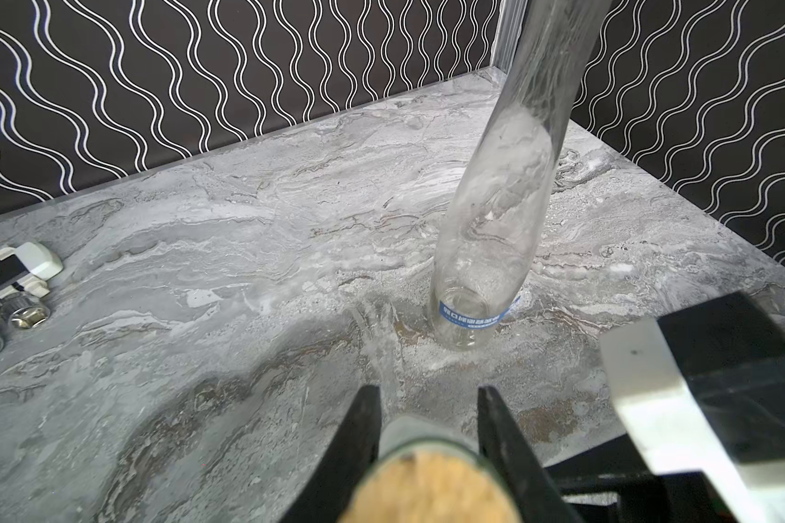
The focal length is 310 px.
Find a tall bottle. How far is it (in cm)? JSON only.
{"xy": [488, 239], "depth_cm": 19.9}
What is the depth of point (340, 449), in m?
0.069
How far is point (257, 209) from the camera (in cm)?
40.8
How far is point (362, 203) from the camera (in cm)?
43.1
